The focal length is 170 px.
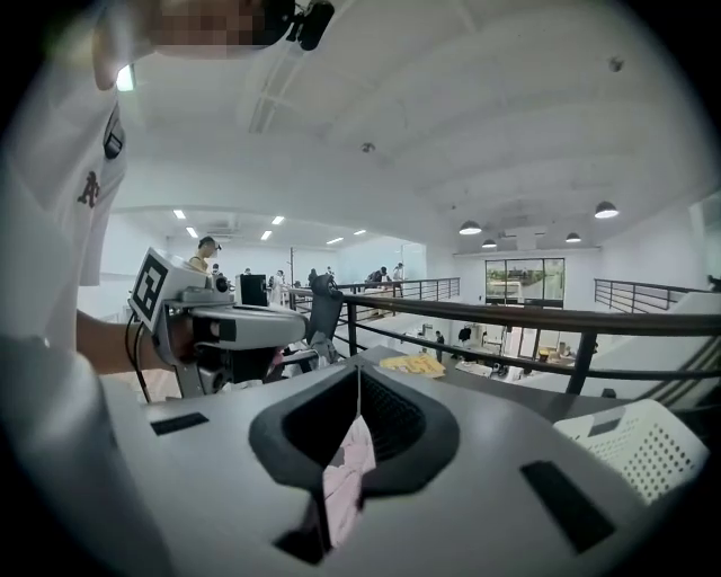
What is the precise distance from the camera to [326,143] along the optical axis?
8.404 ft

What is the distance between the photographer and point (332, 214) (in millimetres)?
3020

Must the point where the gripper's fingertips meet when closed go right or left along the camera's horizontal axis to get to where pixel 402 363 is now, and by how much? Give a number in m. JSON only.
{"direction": "right", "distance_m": 0.186}

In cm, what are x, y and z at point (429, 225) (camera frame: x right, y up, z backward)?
(215.2, 185.5, -492.5)

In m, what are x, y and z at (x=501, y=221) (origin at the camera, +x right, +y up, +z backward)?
(5.041, 2.282, -4.812)

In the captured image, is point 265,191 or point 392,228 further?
point 392,228

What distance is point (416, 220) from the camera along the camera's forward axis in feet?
14.702

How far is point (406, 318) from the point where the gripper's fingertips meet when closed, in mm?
4316

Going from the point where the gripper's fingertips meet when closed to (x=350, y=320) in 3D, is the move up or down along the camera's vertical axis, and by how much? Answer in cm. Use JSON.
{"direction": "down", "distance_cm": 23.7}

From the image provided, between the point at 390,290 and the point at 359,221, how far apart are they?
6.105ft

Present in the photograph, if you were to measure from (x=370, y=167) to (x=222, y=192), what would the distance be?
9.433 feet

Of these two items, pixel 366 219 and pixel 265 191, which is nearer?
pixel 265 191

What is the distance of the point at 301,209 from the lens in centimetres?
262.9

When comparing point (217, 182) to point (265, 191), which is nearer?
point (217, 182)

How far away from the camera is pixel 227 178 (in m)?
1.778

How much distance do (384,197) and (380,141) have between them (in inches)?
49.84

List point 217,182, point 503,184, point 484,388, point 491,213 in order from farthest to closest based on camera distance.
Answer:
point 491,213 > point 503,184 > point 217,182 > point 484,388

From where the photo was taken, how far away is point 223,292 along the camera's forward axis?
164 mm

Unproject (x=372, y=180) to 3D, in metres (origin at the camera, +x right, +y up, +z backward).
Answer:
(0.248, 2.289, -3.364)

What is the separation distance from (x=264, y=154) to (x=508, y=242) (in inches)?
293.60

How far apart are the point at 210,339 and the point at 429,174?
461.4 centimetres

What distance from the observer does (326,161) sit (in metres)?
2.665

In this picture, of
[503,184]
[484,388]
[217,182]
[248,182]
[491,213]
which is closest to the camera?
[484,388]

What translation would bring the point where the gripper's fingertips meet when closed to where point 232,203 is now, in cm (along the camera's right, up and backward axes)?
(-181.1, 121.2, -181.3)

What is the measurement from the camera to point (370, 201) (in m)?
3.445

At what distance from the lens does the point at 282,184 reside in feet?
7.620

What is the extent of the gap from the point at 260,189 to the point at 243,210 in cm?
40.1
